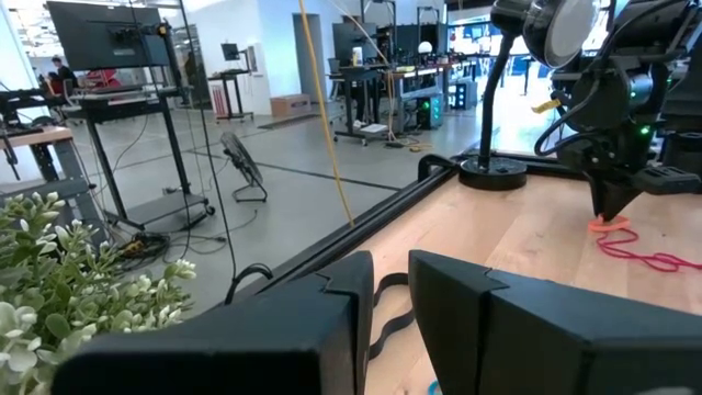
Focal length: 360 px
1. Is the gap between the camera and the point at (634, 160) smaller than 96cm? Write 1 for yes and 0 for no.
1
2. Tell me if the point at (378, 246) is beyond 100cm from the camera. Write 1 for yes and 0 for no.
0
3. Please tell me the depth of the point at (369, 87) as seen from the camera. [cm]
roughly 447.8cm
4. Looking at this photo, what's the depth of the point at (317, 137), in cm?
roughly 485.0cm
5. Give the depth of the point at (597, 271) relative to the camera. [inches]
roughly 15.5in
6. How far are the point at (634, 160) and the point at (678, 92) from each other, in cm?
roughly 24.0cm
